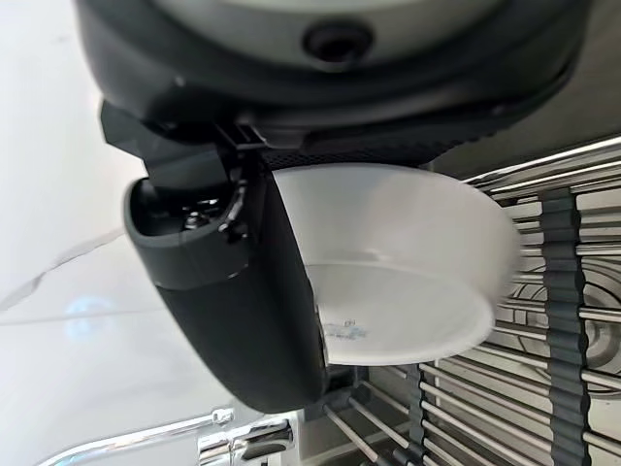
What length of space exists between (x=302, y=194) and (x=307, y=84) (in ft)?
0.224

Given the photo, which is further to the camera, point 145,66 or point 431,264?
point 431,264

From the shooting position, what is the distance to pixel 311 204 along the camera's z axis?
0.115 m

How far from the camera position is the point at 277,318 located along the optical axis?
0.063 metres

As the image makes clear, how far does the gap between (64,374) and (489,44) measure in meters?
0.485

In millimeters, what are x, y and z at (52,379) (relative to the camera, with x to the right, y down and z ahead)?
(-308, 161, 347)

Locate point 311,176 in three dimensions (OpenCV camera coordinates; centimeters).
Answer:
(0.1, -2.7, 11.5)

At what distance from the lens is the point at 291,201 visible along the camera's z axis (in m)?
0.116

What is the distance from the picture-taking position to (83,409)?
35.5cm

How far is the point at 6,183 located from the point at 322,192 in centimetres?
42.5

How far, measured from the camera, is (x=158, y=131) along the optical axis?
54mm

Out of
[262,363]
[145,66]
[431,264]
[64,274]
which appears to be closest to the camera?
[145,66]

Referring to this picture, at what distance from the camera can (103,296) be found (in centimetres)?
37.1

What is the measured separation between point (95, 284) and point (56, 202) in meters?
0.110

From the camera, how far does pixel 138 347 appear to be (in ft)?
1.254

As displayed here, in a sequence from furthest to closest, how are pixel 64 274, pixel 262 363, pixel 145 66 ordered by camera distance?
pixel 64 274, pixel 262 363, pixel 145 66

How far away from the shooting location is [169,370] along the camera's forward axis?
393 mm

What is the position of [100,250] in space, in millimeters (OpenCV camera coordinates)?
(-266, 9, 371)

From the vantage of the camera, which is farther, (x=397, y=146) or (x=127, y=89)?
(x=397, y=146)

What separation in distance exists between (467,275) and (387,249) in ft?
0.126

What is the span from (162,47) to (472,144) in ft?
0.573

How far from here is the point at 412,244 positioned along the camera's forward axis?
114 millimetres

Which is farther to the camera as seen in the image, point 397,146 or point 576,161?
point 576,161
